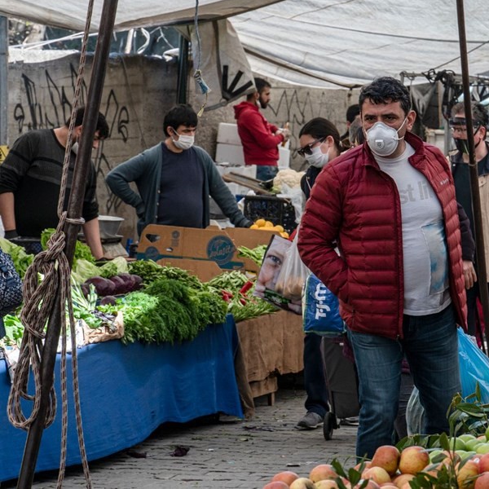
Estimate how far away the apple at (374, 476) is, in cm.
531.2
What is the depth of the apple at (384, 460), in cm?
547.3
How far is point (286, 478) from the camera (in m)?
5.23
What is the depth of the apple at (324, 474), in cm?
526.9
